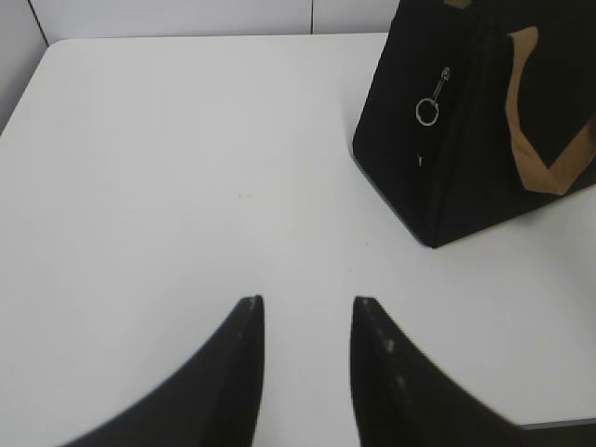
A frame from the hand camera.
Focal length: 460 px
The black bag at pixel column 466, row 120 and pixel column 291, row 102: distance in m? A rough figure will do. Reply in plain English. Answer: 0.27 m
